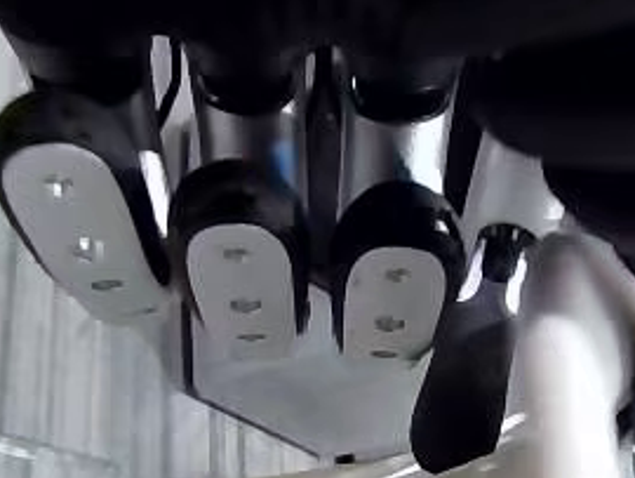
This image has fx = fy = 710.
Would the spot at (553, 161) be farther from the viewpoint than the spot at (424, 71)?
nope
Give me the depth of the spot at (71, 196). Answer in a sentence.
The estimated depth of the spot at (71, 196) from the camera is 10.6 centimetres.
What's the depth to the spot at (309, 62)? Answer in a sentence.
From the lens, the spot at (309, 62) is about 11.7 centimetres away.
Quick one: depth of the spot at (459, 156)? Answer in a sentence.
The camera sees the spot at (459, 156) at a depth of 12.2 centimetres.
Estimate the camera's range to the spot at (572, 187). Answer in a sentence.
Measured from the camera, the spot at (572, 187) is 6.7 centimetres away.
